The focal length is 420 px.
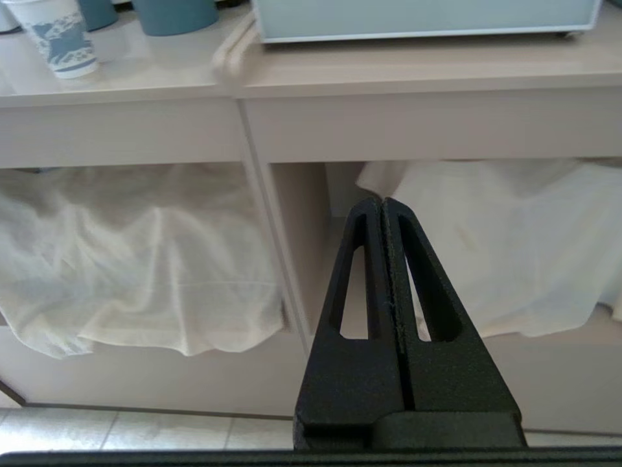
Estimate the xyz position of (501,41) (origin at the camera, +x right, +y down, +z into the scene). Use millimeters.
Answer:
(222, -224, 473)

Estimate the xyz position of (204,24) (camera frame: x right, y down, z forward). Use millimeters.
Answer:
(-158, -311, 641)

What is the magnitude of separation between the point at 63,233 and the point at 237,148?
0.516 metres

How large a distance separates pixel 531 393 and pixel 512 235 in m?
0.394

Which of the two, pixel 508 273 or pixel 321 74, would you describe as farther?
pixel 508 273

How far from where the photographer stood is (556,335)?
0.729 meters

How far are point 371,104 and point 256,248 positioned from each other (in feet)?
1.366

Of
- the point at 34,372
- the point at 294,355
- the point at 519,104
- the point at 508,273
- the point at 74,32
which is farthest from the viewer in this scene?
the point at 34,372

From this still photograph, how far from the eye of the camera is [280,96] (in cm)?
46.4

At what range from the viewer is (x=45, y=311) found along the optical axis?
92.3 cm

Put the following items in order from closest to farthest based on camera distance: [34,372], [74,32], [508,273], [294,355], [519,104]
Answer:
1. [519,104]
2. [74,32]
3. [508,273]
4. [294,355]
5. [34,372]

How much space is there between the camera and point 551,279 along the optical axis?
68.9 centimetres

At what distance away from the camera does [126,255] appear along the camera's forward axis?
839 millimetres

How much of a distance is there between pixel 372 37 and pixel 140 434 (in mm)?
1080

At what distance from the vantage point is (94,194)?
847 mm

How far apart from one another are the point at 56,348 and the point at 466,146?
0.912 m

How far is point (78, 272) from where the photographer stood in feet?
2.934

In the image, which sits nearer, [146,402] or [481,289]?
[481,289]

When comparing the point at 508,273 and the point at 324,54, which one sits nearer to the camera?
the point at 324,54

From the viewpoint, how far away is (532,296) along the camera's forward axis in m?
0.709

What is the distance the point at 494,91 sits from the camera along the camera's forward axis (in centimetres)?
42.3

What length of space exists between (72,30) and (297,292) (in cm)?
46.8

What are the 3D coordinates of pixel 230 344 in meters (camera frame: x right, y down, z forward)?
(-0.156, 0.214, 0.834)
